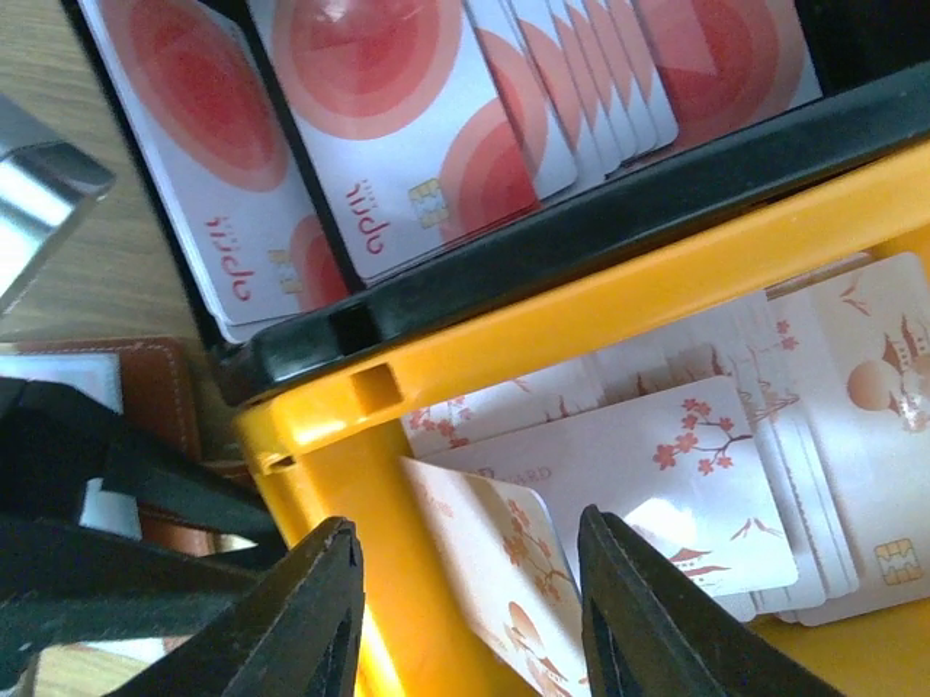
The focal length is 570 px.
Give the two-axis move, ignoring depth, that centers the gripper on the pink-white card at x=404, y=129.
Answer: Left: 1.7 cm / up: 5.8 cm.
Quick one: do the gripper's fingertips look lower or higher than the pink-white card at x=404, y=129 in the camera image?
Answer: Lower.
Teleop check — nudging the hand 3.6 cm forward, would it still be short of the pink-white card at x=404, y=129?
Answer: Yes.
